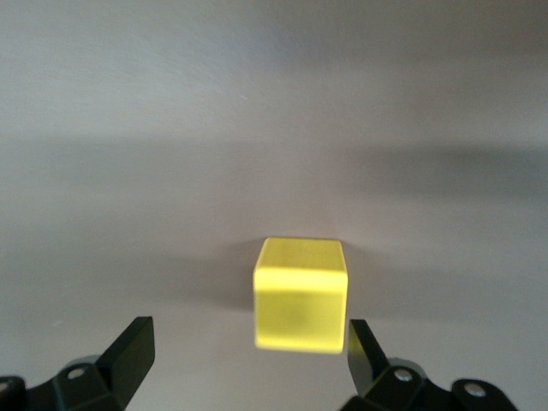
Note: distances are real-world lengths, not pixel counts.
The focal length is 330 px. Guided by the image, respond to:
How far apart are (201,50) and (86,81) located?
0.08 m

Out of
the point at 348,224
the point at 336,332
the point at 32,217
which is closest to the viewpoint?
the point at 336,332

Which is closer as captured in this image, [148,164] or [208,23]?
[208,23]

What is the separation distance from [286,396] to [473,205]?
0.20 metres

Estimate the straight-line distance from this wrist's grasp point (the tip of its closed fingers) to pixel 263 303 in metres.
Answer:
0.02

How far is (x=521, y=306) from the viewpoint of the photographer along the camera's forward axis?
0.736 ft

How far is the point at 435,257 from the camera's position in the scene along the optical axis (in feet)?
0.73

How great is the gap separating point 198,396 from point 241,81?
0.25 m

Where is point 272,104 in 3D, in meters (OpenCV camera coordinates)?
(-0.002, -0.063, 0.205)

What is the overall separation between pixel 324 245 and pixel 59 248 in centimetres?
19.7

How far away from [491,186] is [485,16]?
0.10 m

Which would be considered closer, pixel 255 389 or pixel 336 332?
pixel 336 332

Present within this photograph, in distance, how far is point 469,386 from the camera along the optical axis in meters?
0.10

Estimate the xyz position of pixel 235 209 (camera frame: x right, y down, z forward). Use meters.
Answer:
(-0.027, 0.002, 0.226)

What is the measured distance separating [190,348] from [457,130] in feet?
0.81

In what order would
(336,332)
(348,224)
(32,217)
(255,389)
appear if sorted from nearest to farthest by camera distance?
(336,332) < (348,224) < (32,217) < (255,389)

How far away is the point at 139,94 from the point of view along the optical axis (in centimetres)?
21.1

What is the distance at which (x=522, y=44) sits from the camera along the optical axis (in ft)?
0.60

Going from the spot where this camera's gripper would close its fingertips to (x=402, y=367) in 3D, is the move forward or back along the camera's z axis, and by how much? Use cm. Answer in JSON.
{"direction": "back", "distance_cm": 5.7}

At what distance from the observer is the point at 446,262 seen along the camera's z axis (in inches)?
8.71

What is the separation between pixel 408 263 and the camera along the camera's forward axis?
22.4 cm

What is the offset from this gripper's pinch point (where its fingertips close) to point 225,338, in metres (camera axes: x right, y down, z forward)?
(-0.028, 0.042, 0.091)

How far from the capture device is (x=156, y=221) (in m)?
0.23

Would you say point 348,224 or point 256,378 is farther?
point 256,378

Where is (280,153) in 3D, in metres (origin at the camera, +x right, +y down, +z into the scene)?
(0.003, -0.034, 0.213)

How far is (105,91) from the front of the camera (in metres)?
0.21

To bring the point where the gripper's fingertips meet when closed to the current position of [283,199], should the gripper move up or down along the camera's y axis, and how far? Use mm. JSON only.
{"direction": "up", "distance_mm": 65}
